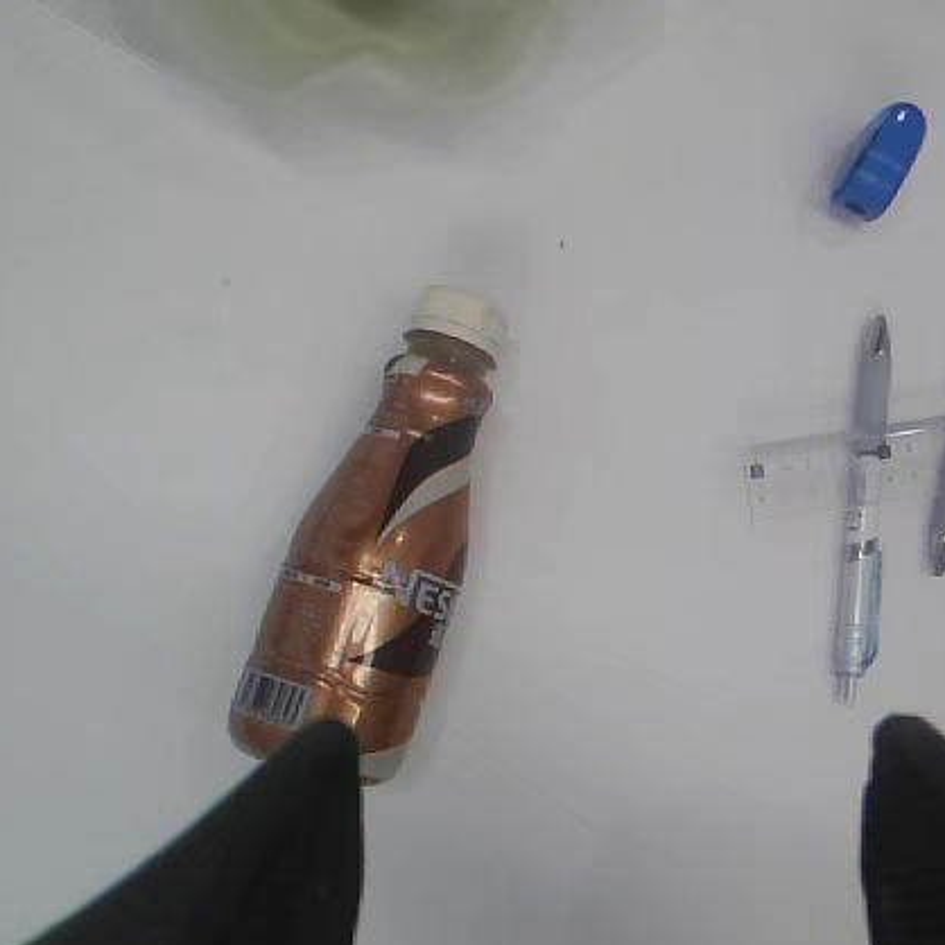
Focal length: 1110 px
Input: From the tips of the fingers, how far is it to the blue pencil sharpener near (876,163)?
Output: ~343 millimeters.
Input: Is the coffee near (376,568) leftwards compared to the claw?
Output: Yes.
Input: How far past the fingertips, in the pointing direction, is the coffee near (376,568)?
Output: ~213 millimeters.
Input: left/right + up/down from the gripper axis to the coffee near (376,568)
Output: Left 71 millimeters and down 69 millimeters.
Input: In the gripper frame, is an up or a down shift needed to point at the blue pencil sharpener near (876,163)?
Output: Up.
